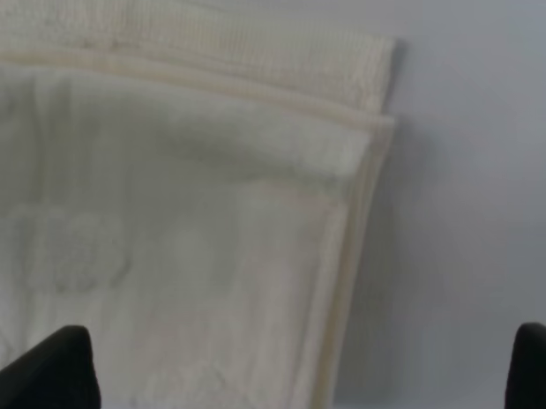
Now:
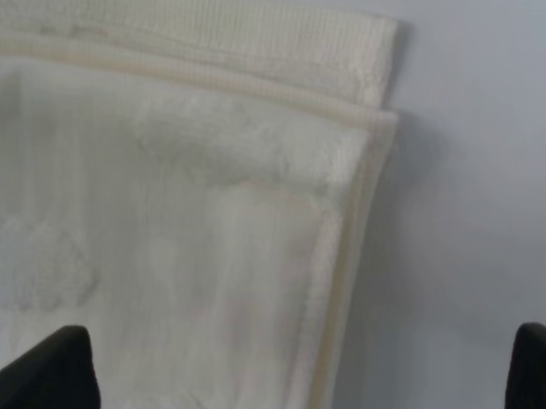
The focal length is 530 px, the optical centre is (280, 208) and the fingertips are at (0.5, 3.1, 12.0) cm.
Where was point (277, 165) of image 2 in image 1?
[291, 162]
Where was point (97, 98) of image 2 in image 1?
[135, 103]
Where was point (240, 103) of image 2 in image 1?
[260, 108]
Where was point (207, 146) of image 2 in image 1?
[232, 145]
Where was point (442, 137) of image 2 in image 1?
[435, 138]
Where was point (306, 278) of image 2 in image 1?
[316, 260]
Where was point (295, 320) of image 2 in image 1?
[305, 299]
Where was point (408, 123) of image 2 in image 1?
[405, 126]
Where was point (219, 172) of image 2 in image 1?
[240, 168]
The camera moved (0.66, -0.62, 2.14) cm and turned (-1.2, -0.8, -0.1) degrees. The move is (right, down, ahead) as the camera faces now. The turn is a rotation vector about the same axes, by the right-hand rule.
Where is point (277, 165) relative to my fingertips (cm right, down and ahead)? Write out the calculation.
In image 1: (291, 162)
Lens distortion: small
With the camera's turn undone = (291, 162) rotated by (1.2, 0.8, 0.1) degrees = (299, 151)
Parallax in x = 299 - 277 = 22 px
Pixels from centre = 299 - 280 = 19 px
Depth = (focal length * move right - pixels from centre * move ahead) / parallax = (530 * 0.66 - 19 * 2.14) / 22 = (349.8 - 40.66) / 22 = 309.14 / 22 = 14.1 cm
Right of the camera = (x - centre x) * depth / focal length = (277 - 280) * 14.1 / 530 = -0.1 cm
Down from the camera = (y - centre y) * depth / focal length = (165 - 208) * 14.1 / 530 = -1.1 cm
From the fingertips = (right, down, depth) - fingertips = (-0.1, -1.1, 14.1) - (0.5, 3.1, 12.0) = (-0.6, -4.2, 2.1) cm
Would closing now pinch that exact spot? no
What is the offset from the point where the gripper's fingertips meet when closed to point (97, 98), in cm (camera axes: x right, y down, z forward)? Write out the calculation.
In image 1: (135, 103)
Lens distortion: small
With the camera's turn undone = (135, 103) rotated by (1.2, 0.8, 0.1) degrees = (143, 92)
Parallax in x = 143 - 97 = 46 px
Pixels from centre = 143 - 280 = -137 px
Depth = (focal length * move right - pixels from centre * move ahead) / parallax = (530 * 0.66 - (-137) * 2.14) / 46 = (349.8 - (-293.18)) / 46 = 642.98 / 46 = 14.0 cm
Right of the camera = (x - centre x) * depth / focal length = (97 - 280) * 14.0 / 530 = -4.8 cm
Down from the camera = (y - centre y) * depth / focal length = (98 - 208) * 14.0 / 530 = -2.9 cm
From the fingertips = (right, down, depth) - fingertips = (-4.8, -2.9, 14.0) - (0.5, 3.1, 12.0) = (-5.3, -6.0, 2.0) cm
Would closing now pinch that exact spot? no
